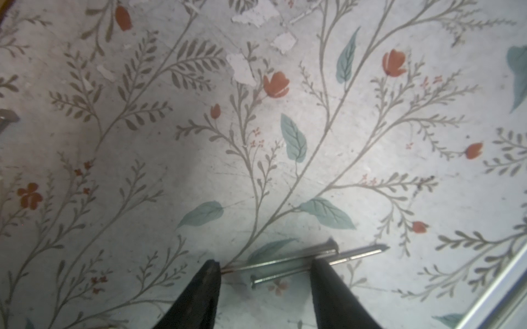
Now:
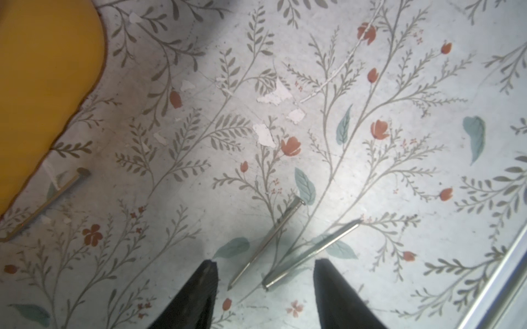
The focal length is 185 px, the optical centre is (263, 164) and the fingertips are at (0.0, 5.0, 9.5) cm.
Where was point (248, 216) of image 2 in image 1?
[221, 175]
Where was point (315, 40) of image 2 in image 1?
out of view
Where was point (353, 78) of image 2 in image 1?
out of view
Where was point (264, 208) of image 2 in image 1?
[241, 165]
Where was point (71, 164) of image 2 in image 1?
out of view
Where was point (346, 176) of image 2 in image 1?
[347, 126]
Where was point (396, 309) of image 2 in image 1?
[399, 289]
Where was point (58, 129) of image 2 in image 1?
out of view
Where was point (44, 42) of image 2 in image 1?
out of view
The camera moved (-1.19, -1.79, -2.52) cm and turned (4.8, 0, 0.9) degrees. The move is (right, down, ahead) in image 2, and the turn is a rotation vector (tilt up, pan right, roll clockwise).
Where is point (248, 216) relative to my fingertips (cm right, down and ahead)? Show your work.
In image 1: (221, 175)
Lens distortion: small
With the camera's turn undone = (221, 175) rotated by (-4.8, 0, -0.9) degrees = (221, 191)
Disparity in x = 221 − 248 = -27 px
Pixels from centre = 221 − 263 = -42 px
Depth = (focal length × move right − pixels from centre × move ahead) ÷ disparity = (185 × (-1.19) − (-42) × (-2.52)) ÷ (-27) = (-220.15 − 105.84) ÷ (-27) = -325.99 ÷ (-27) = 12.1 cm
Right of the camera ≈ -1.0 cm
Down from the camera ≈ 3.2 cm
From the fingertips = (right, down, depth) − fingertips = (-1.0, 3.2, 12.1) − (0.0, 5.0, 9.5) = (-1.0, -1.8, 2.6) cm
If I closed now, would that point be between the fingertips? no
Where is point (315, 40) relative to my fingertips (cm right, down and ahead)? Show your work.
In image 1: out of view, so can't triangulate
Depth by eye ≈ 11.5 cm
Right of the camera ≈ 3.2 cm
Down from the camera ≈ -7.2 cm
From the fingertips = (right, down, depth) − fingertips = (3.2, -7.2, 11.5) − (0.0, 5.0, 9.5) = (3.2, -12.2, 2.0) cm
If I closed now, would that point be between the fingertips? no
